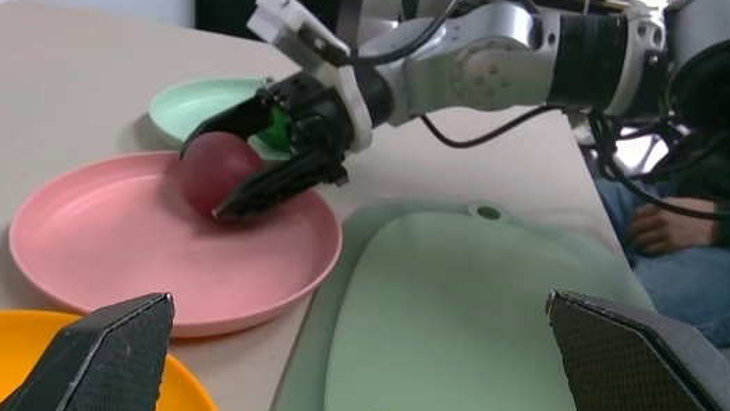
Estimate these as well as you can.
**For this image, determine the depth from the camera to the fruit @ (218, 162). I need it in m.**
approx. 0.350 m

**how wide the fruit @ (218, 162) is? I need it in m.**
approx. 0.055 m

